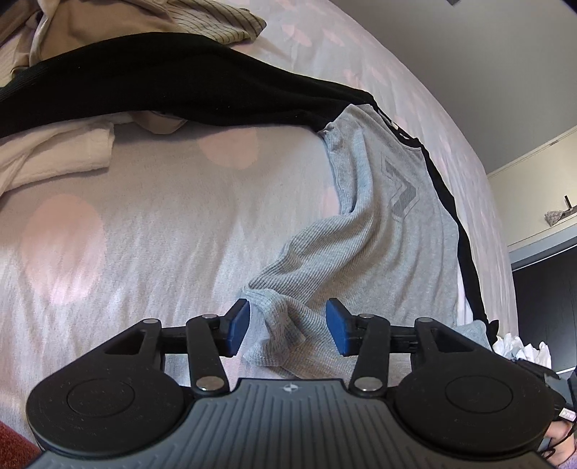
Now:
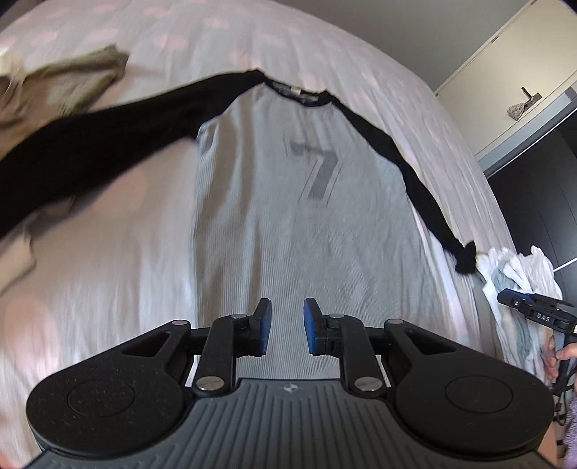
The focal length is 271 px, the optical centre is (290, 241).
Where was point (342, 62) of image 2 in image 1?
[426, 119]
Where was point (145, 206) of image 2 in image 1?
[254, 170]
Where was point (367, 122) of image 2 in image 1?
[441, 179]
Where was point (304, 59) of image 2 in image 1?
[399, 103]
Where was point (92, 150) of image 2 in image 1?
[224, 87]
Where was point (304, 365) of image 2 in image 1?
hidden
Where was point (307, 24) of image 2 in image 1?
[402, 72]
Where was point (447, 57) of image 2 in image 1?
[506, 147]
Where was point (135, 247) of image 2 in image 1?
[233, 204]
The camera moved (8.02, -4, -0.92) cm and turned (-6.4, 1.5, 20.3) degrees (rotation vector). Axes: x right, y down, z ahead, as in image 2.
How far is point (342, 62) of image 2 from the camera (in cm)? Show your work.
Same point in image 1: (426, 119)
Lens distortion: too large to triangulate
Depth ≈ 65.3 cm
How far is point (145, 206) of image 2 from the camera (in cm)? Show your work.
Same point in image 1: (254, 170)
Lens distortion: too large to triangulate
Depth ≈ 24.1 cm
